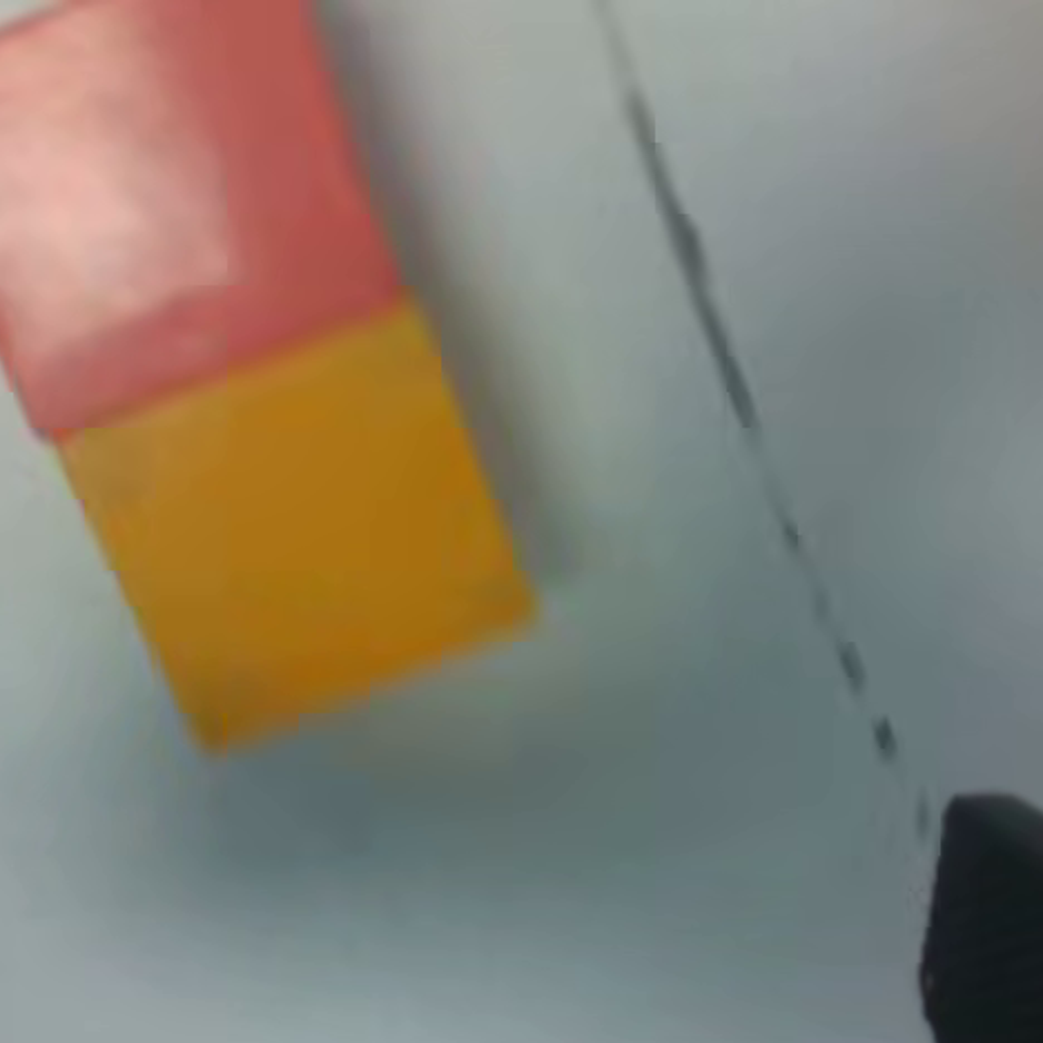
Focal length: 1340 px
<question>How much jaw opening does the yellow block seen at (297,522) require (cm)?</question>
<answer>Around 3.7 cm.</answer>
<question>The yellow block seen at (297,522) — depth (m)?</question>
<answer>Around 0.133 m.</answer>
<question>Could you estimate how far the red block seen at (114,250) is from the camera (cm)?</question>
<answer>Around 12.5 cm.</answer>
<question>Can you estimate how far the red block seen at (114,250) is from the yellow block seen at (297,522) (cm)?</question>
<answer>Around 3.1 cm.</answer>
